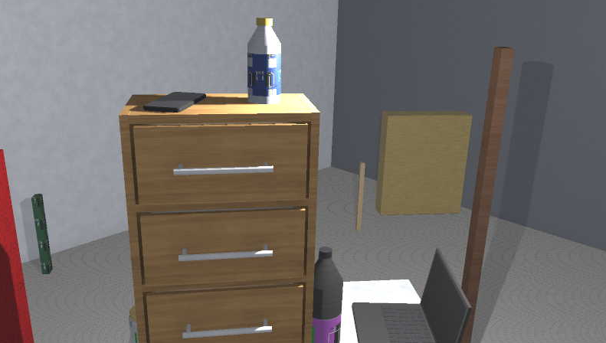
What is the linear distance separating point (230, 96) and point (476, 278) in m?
1.59

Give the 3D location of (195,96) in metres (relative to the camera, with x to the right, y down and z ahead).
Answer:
(-0.204, -0.142, 1.030)

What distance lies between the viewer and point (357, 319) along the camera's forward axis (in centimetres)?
149.4

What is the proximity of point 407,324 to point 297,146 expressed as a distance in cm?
75.0

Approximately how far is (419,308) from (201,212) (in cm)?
83.6

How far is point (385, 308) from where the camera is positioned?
60.89 inches

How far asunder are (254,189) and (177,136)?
0.17m

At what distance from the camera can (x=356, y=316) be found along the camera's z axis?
4.947ft

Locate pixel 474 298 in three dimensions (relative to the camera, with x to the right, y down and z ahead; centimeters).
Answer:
(72.5, 53.6, 230.5)

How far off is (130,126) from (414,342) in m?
0.91

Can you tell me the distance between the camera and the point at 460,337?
1265 millimetres

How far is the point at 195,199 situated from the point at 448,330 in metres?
0.74

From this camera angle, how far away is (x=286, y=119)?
957 mm

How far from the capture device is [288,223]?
3.309 ft

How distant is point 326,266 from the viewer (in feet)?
4.02

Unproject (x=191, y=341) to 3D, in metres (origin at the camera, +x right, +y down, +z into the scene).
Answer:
(-0.218, 0.333, 1.055)

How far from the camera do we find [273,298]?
1055 millimetres

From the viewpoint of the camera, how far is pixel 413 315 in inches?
59.90
